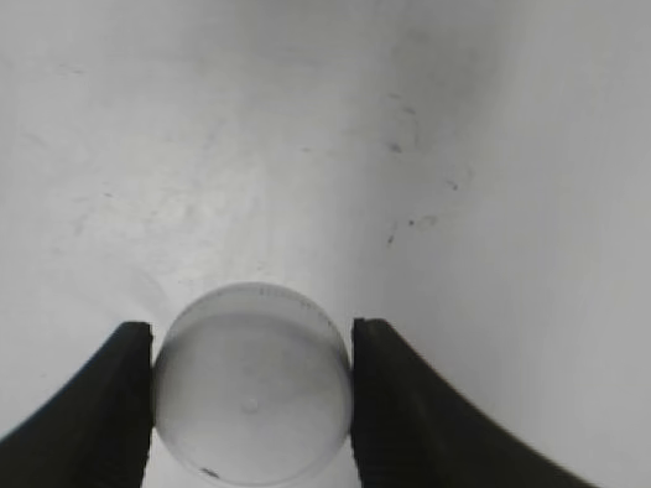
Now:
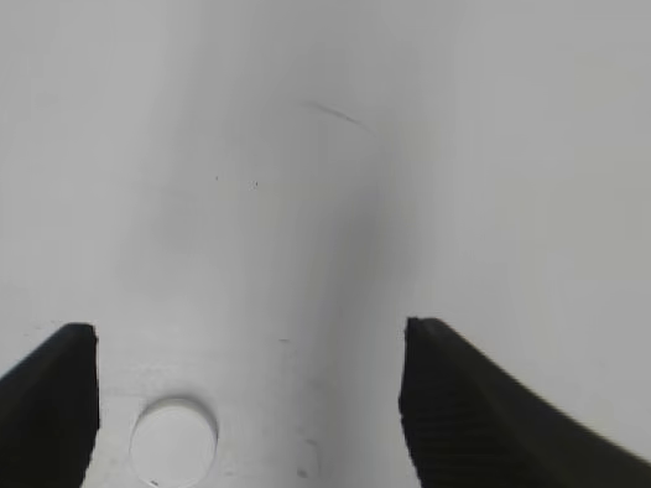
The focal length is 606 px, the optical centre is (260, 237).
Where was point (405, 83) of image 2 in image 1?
out of view
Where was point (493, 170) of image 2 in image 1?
out of view
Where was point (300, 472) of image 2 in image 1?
[392, 146]
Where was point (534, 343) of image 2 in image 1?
out of view
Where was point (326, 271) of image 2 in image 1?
out of view
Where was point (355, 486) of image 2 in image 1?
[460, 160]
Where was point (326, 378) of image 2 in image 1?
[432, 24]
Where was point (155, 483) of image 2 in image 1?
[218, 162]
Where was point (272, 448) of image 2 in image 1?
[359, 119]
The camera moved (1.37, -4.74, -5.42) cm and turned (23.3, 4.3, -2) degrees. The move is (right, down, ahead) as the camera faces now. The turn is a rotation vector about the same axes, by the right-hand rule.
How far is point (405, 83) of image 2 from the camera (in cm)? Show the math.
In image 1: out of view, so can't triangulate
Depth ≈ 29.2 cm
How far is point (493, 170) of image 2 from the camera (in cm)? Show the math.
In image 1: out of view, so can't triangulate
Depth ≈ 29.4 cm
